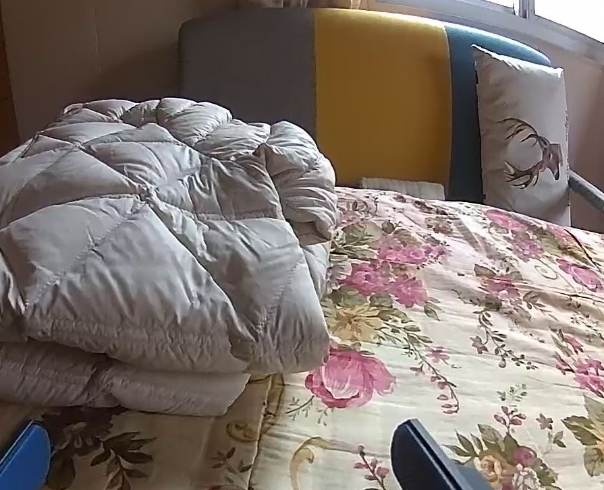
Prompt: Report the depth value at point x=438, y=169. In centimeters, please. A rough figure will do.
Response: 121 cm

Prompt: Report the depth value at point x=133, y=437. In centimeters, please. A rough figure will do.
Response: 20 cm

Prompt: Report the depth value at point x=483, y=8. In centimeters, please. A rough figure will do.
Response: 119 cm

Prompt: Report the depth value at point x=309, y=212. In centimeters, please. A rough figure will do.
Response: 26 cm

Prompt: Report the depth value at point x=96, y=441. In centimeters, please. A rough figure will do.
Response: 19 cm

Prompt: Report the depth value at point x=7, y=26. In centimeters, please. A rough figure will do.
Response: 125 cm

